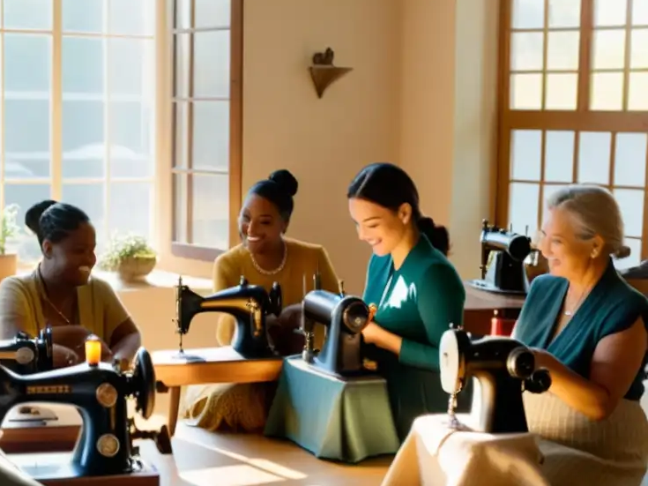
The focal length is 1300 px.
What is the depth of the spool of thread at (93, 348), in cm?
313.9
